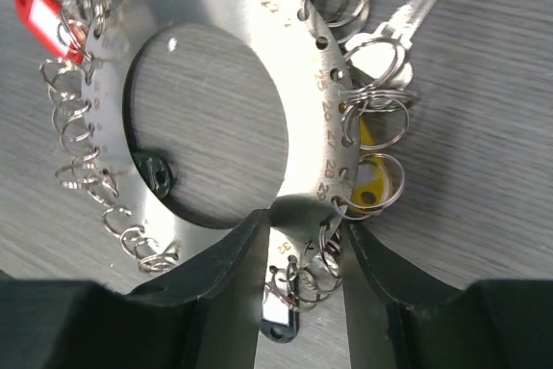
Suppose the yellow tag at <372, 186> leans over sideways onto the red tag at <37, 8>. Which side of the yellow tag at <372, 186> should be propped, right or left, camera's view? Left.
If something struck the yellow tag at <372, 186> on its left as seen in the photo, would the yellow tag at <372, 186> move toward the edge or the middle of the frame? The edge.
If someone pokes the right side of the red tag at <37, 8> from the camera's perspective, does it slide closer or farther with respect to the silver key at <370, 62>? Farther.
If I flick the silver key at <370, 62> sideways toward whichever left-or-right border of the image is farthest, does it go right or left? Left.
